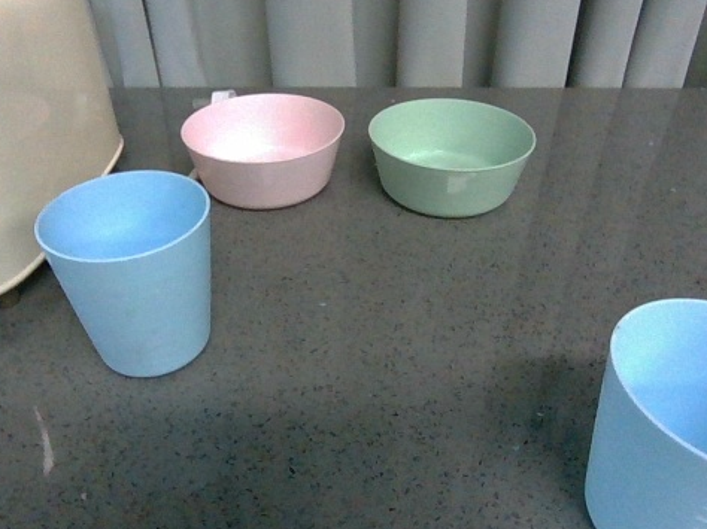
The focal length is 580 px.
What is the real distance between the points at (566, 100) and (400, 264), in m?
0.344
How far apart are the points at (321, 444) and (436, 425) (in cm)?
5.4
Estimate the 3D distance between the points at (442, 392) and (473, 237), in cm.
13.9
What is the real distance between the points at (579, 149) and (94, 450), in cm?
43.3
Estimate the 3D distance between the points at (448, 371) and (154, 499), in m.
0.148
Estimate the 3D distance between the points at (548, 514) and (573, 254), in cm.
18.9
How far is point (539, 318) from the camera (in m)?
0.330
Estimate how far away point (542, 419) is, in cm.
27.3
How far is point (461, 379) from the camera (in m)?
0.292
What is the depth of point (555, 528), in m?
0.229
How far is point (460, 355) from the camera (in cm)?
30.5
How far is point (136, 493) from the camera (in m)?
0.241
